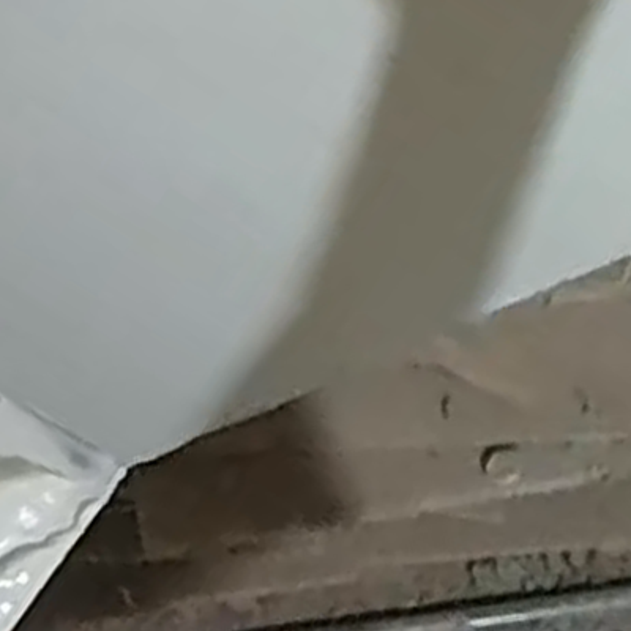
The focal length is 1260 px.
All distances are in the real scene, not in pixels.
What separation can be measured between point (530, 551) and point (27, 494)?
625 mm

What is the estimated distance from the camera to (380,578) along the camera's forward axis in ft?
3.112

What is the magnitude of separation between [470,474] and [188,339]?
24.6 cm

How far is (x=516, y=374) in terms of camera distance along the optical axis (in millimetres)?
787

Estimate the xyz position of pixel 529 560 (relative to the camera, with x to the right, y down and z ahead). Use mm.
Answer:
(159, 183, 963)

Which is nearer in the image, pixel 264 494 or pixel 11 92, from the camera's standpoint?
pixel 11 92

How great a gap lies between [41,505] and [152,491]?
0.320m

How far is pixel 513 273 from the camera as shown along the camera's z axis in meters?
0.538

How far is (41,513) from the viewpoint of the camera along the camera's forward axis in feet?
1.325

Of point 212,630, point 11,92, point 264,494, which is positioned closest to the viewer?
point 11,92

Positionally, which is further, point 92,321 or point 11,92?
point 92,321

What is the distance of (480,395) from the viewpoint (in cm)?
77.7

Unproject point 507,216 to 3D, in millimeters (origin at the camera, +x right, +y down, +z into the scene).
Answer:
(76, -40, 507)

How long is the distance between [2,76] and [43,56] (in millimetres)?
20

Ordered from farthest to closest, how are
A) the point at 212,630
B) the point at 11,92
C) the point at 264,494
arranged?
the point at 212,630, the point at 264,494, the point at 11,92

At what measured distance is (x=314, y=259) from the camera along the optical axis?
20.52 inches

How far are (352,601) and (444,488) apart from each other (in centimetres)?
22.8

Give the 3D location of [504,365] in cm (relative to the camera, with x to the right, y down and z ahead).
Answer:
(11.6, 3.0, 78.9)

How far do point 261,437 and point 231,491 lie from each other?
3.5 cm

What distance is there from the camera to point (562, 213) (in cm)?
52.2

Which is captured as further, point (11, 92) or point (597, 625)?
point (597, 625)

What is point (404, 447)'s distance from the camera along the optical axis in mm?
761

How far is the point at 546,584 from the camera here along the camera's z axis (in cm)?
96.4
